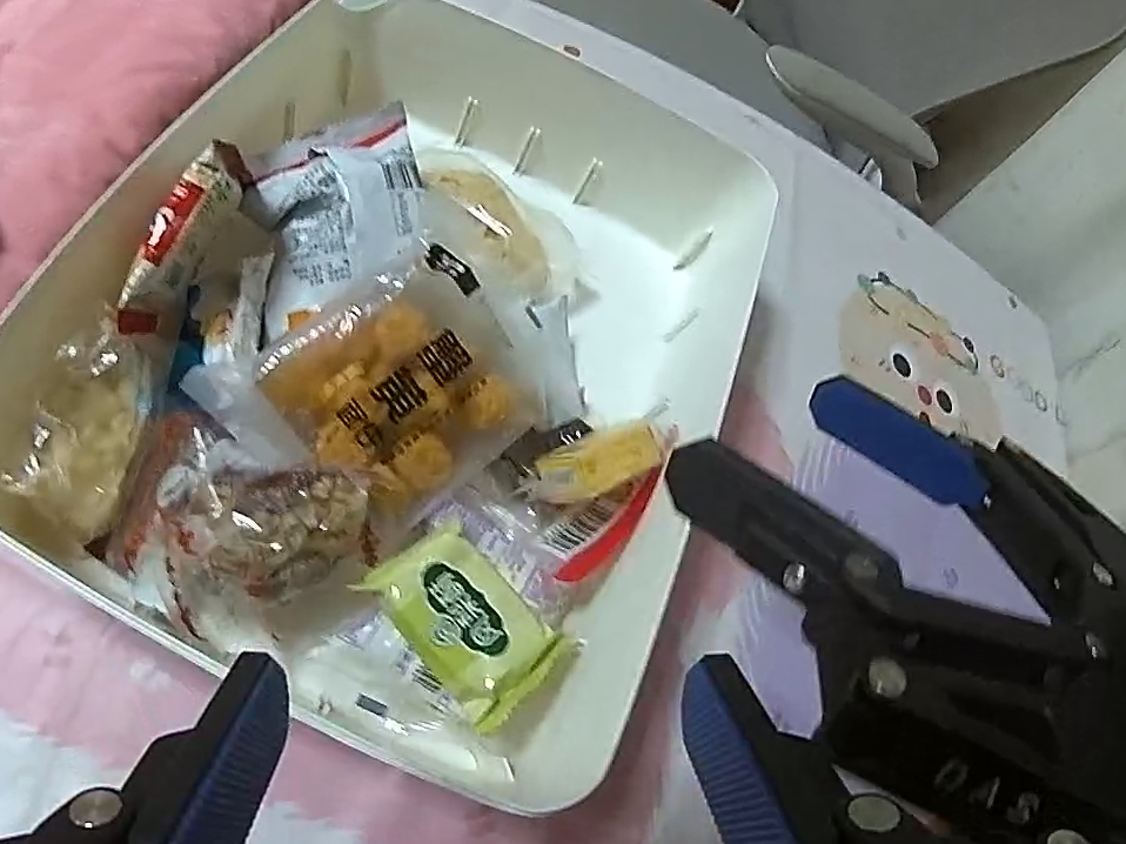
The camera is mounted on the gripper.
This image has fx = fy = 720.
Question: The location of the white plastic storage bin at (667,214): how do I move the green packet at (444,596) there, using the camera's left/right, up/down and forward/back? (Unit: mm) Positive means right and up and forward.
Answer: [+116, +186, +129]

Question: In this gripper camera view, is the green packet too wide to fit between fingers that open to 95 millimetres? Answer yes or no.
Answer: no

